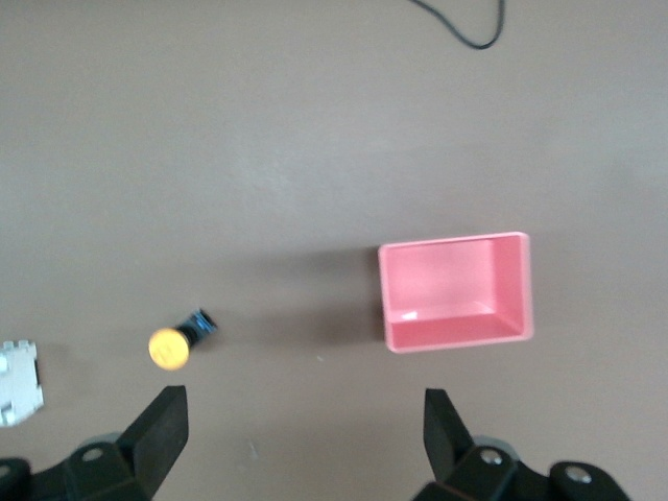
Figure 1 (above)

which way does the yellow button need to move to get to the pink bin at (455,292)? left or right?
right
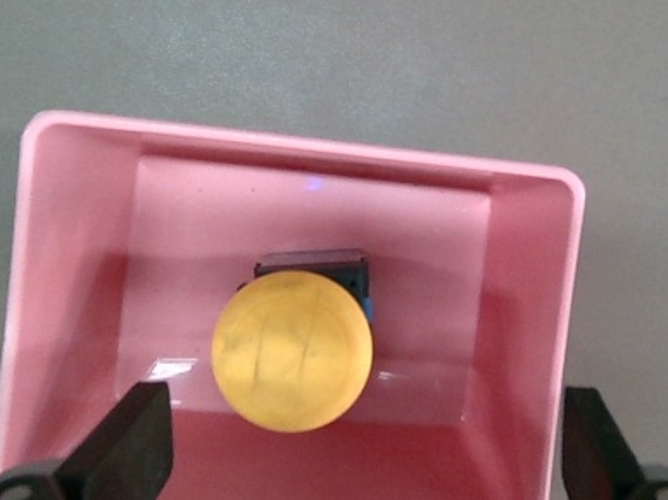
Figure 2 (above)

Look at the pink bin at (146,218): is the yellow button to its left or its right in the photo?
right
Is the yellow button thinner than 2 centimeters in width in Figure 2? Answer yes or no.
no
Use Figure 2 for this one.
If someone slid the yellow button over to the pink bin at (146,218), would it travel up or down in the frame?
up
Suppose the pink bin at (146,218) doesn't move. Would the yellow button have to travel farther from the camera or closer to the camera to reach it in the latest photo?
farther
